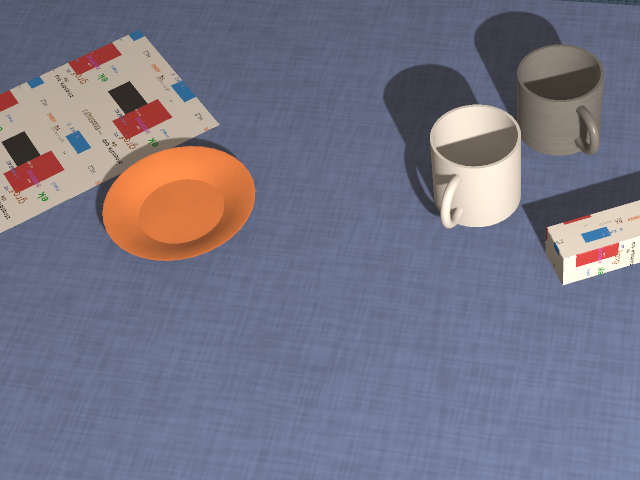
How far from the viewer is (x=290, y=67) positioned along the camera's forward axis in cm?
153.2

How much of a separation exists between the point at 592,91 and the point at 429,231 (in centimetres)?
21.9

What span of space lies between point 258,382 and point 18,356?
0.25 metres

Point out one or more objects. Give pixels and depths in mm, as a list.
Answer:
- plate (178,203): 1403 mm

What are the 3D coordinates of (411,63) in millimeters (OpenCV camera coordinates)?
(106, -204, 1513)

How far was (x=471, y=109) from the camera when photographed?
1.33m

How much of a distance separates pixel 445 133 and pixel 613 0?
145.1 cm

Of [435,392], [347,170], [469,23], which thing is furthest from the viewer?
[469,23]

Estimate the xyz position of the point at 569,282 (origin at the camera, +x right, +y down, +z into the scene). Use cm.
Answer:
(24.3, 4.1, 127.6)

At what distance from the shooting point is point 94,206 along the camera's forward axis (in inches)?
55.92

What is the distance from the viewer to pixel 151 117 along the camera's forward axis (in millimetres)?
1503

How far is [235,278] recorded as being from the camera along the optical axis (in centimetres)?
133.1

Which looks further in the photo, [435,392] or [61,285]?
[61,285]

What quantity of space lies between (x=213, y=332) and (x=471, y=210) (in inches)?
11.26

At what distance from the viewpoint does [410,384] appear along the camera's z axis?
1222 millimetres

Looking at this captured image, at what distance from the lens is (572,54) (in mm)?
1392

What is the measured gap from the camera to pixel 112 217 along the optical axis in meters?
1.38

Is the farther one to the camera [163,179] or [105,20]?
[105,20]
